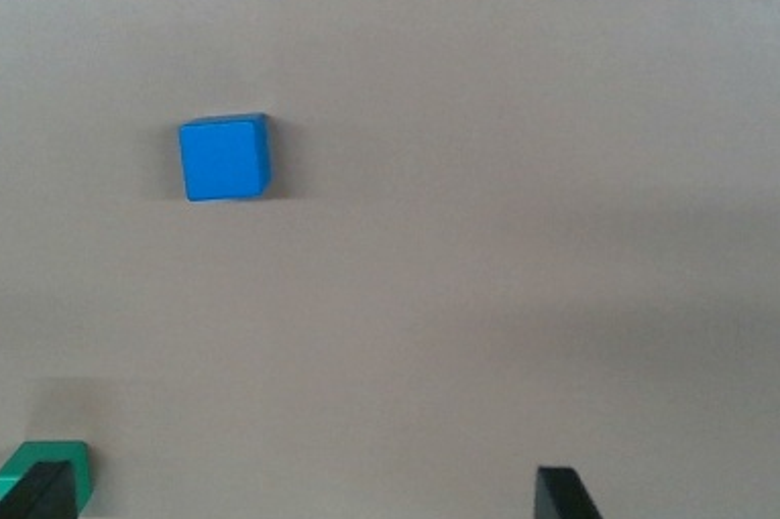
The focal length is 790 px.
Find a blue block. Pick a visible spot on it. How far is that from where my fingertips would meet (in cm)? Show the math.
Where the fingertips would meet: at (313, 487), depth ≈ 16.4 cm
Blue block: at (223, 147), depth ≈ 50.2 cm
Ahead = object depth − fingertip depth = 50.2 − 16.4 = 33.8 cm
Right of the fingertips ≈ -8.0 cm
Down from the fingertips ≈ -9.3 cm
Distance = √(ahead² + right² + down²) = √(33.8² + (-8.0)² + (-9.3)²) = 36.0 cm
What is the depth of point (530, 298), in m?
0.568
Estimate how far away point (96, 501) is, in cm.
61.1
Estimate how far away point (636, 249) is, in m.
0.559
